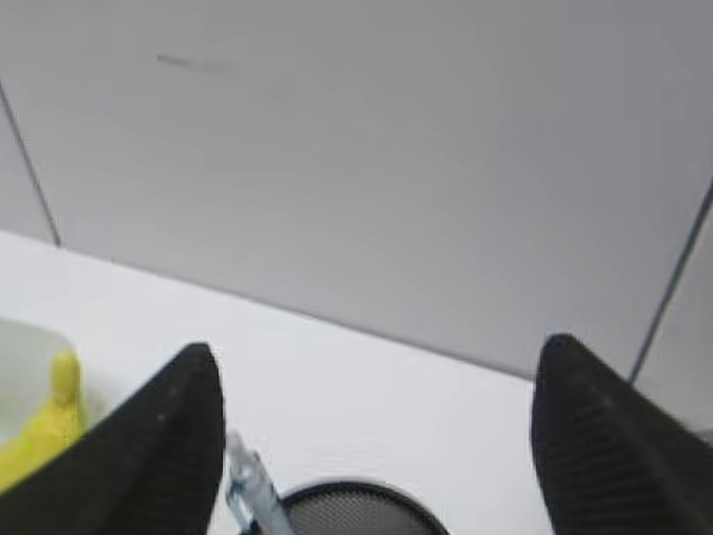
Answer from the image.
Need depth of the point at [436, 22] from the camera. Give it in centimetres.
33.1cm
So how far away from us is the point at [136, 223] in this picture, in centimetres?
52.5cm
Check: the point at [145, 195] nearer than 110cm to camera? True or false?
true
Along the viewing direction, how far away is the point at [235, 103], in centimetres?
41.3cm
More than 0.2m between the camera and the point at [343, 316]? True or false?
true
